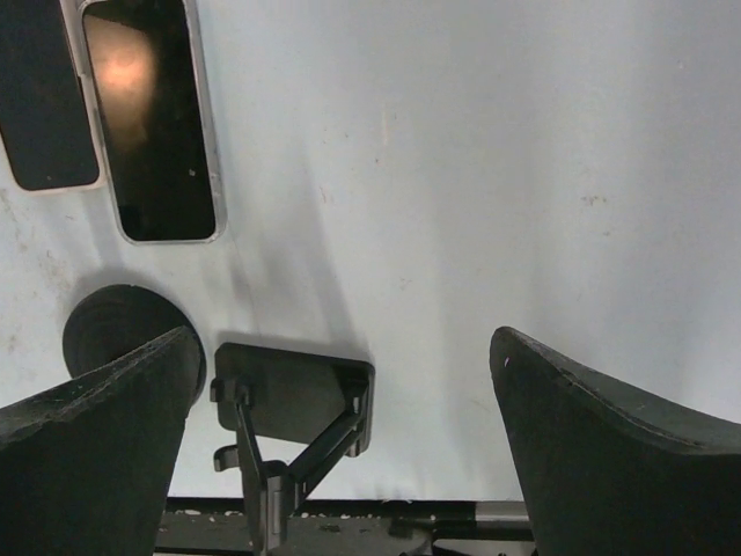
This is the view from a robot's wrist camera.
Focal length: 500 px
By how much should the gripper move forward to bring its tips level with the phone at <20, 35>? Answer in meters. 0.230 meters
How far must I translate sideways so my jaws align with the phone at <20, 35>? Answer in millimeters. left by 200 millimeters
